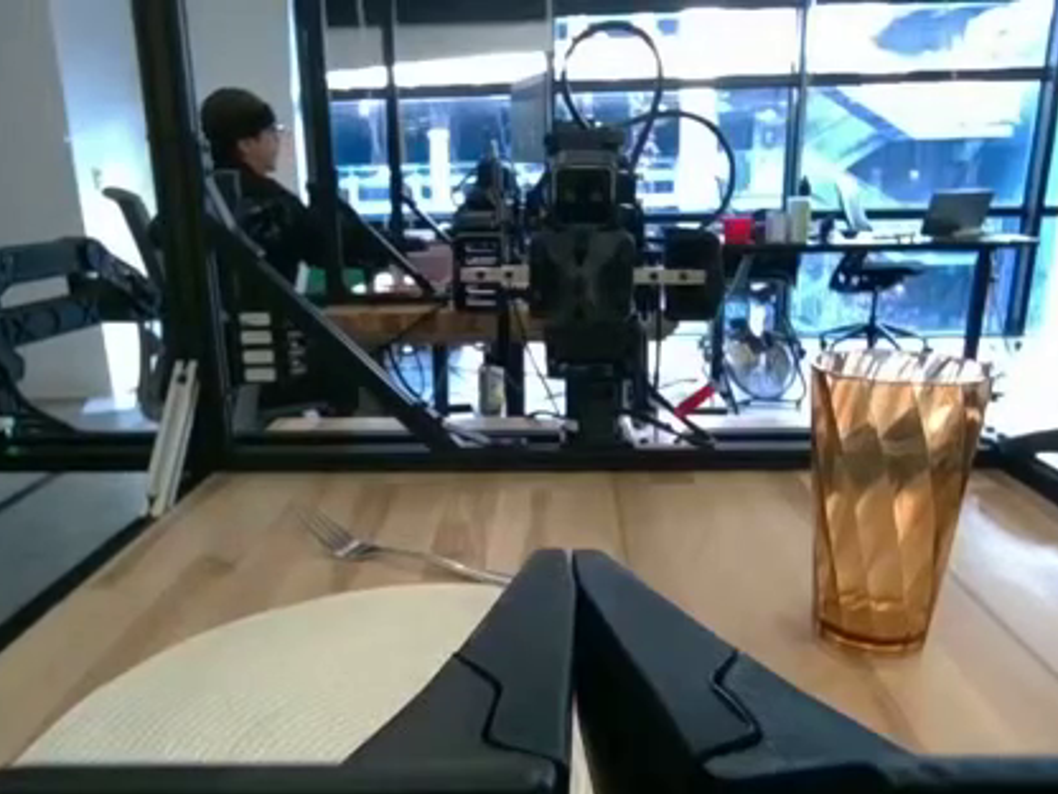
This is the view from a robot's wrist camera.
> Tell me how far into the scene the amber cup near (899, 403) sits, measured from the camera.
0.413 metres
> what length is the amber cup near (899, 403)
0.165 metres
